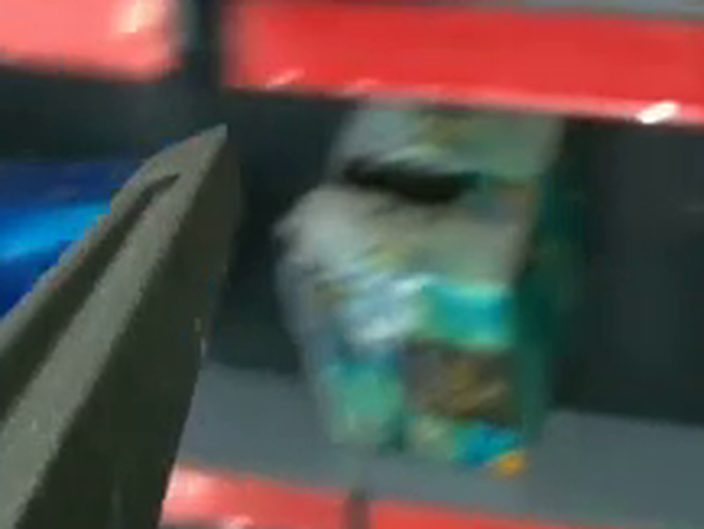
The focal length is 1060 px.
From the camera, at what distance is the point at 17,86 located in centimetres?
91.3

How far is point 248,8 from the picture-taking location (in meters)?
0.451

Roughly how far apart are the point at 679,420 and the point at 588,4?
401 mm

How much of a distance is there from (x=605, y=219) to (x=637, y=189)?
3.9 cm

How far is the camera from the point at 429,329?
0.622 m

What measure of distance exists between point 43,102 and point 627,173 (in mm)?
473

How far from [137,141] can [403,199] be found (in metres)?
0.348

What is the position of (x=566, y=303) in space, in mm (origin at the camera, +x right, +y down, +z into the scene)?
(152, 27, 752)

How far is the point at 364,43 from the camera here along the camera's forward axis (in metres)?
0.437

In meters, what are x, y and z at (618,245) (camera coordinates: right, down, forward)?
(0.208, -0.016, 0.823)

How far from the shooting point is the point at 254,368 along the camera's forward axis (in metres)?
0.811

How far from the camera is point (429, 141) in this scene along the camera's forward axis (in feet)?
2.186

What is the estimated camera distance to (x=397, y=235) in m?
0.604

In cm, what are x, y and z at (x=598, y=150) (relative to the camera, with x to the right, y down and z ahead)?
(18.7, -8.8, 79.8)

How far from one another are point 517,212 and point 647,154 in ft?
0.727

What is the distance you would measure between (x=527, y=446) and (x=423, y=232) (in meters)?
0.186

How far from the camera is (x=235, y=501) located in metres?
0.748

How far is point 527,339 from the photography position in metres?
0.650
